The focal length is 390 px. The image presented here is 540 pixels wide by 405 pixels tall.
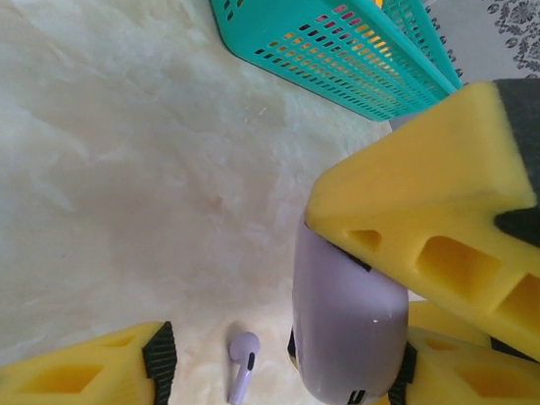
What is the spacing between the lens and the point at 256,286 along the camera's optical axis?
217mm

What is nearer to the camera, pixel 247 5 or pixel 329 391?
pixel 329 391

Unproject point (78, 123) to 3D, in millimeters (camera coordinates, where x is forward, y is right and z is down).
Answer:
(174, -86, -36)

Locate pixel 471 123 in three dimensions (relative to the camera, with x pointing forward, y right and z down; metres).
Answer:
(0.060, 0.032, -0.013)

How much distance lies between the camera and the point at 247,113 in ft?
0.919

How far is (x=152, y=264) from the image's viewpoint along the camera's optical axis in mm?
174

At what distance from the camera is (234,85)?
0.282 m

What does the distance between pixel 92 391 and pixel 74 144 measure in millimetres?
131

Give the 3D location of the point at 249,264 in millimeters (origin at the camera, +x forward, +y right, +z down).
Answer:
(220, -12, 35)

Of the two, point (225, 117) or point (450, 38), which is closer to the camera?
point (225, 117)

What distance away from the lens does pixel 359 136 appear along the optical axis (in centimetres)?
43.5

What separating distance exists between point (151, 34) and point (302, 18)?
0.097 metres

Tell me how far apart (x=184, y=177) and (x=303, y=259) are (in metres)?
0.142

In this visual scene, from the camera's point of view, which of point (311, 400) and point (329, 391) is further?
point (311, 400)

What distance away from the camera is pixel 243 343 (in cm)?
18.3

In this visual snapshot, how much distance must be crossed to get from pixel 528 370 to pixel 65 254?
14.8 cm

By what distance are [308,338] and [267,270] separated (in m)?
0.153

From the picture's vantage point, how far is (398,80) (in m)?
0.363

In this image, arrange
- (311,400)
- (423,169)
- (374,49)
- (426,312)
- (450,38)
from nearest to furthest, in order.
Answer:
(423,169)
(426,312)
(311,400)
(374,49)
(450,38)

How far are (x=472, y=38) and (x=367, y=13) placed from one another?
0.423 meters

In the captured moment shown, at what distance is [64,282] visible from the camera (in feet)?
0.468

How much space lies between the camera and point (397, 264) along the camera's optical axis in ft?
0.208

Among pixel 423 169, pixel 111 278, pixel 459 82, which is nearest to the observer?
pixel 423 169
